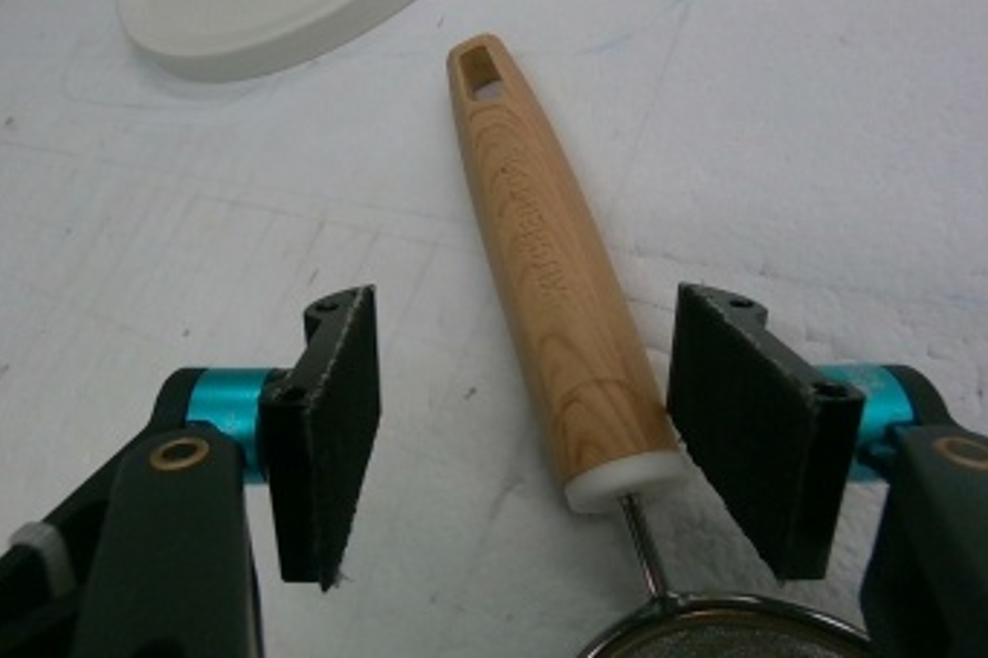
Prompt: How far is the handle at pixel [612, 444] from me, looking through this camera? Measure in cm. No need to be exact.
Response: About 10 cm from the camera.

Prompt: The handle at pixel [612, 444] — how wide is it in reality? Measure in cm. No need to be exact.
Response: It's about 2 cm across.

